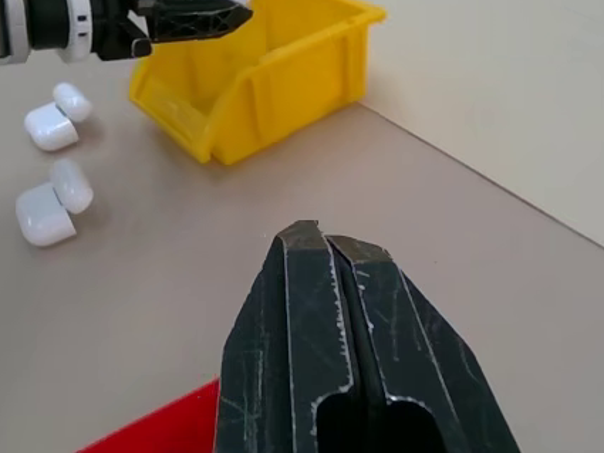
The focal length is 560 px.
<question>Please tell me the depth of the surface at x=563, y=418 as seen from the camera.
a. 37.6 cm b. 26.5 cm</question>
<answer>b</answer>
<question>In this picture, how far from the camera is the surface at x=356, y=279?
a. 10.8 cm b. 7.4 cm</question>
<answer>b</answer>
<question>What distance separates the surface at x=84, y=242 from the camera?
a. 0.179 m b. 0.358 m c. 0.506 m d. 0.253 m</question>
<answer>b</answer>
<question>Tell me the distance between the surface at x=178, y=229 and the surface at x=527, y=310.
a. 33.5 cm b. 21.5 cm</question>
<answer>b</answer>
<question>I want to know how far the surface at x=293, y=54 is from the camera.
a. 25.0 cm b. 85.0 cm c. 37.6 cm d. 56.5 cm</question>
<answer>c</answer>
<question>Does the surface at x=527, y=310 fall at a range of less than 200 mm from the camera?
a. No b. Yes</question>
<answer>a</answer>
